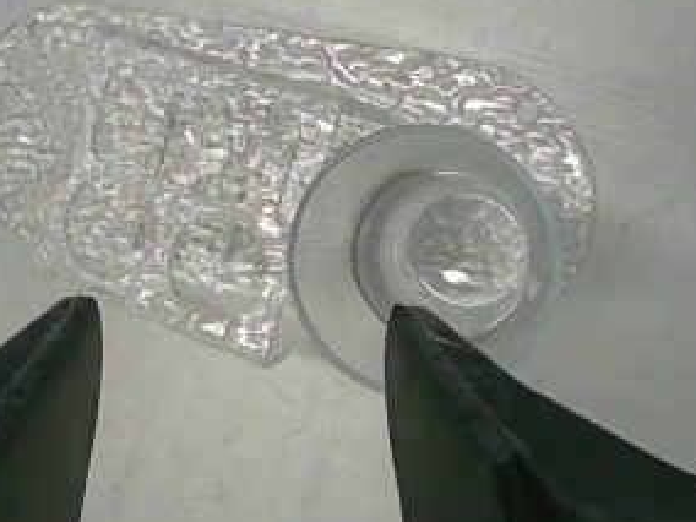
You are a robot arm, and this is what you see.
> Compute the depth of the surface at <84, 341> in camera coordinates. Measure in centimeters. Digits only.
13
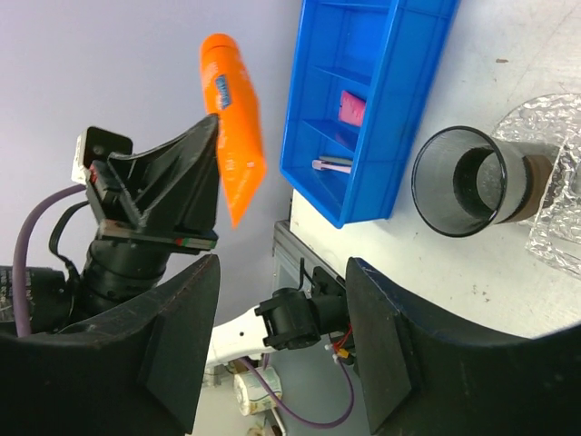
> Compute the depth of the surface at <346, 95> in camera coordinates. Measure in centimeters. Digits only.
53
